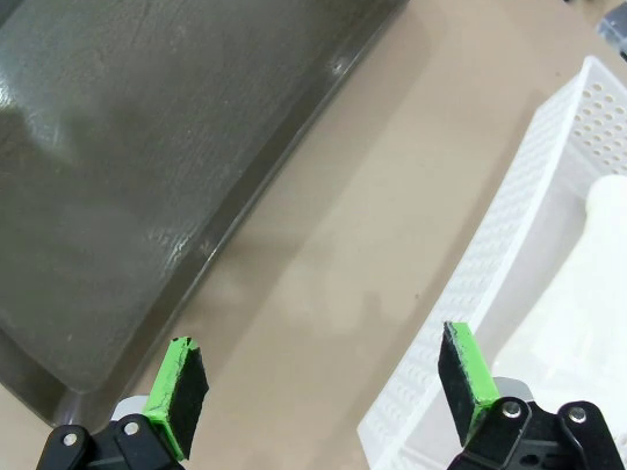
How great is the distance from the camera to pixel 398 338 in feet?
0.826

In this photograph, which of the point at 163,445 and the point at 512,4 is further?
the point at 512,4

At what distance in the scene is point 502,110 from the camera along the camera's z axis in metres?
0.281

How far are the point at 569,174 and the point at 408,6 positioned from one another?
17.9 centimetres

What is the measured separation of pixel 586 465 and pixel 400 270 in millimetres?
193

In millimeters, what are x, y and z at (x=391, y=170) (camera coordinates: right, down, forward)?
(50, -42, 264)

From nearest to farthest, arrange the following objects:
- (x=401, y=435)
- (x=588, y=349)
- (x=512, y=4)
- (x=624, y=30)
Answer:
1. (x=401, y=435)
2. (x=588, y=349)
3. (x=512, y=4)
4. (x=624, y=30)

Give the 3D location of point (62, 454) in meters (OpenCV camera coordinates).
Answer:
(-0.058, 0.050, 0.075)

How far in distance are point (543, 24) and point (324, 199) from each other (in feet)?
0.853

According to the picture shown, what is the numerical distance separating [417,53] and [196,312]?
0.753 ft

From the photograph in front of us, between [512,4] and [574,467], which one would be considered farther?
[512,4]

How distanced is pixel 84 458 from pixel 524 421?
0.334ft

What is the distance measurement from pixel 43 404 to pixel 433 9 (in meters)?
0.387

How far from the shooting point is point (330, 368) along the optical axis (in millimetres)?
245

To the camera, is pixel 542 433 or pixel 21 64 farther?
pixel 21 64

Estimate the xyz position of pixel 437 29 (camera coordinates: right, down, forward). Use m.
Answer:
(0.093, -0.155, 0.282)

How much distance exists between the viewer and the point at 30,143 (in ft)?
0.755

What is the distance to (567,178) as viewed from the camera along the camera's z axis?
28.2 cm

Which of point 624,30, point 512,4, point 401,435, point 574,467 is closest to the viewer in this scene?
point 574,467

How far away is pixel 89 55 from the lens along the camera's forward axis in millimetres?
240

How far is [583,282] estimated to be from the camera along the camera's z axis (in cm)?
26.6

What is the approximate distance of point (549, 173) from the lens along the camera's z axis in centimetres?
19.8

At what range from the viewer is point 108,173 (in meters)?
0.236
